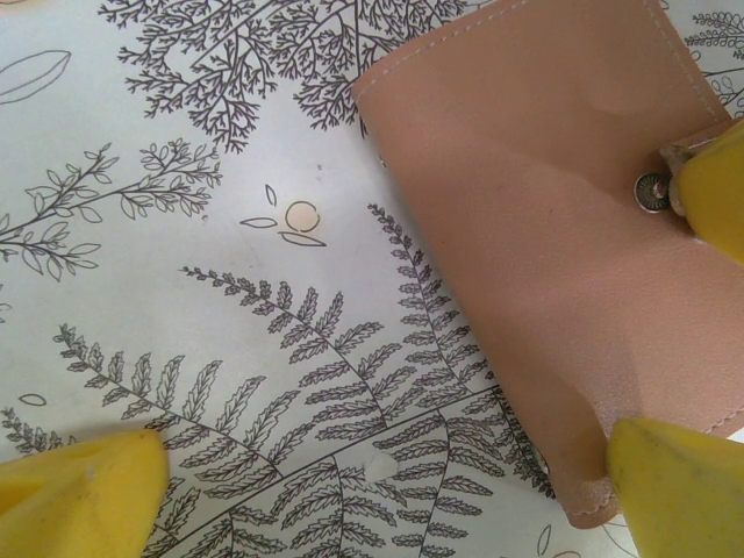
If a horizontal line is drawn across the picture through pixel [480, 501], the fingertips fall above it.
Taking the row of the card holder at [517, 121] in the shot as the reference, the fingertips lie below it.
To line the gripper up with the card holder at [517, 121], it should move 3 cm right and 6 cm up.
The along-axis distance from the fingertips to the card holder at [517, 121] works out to 3 cm.
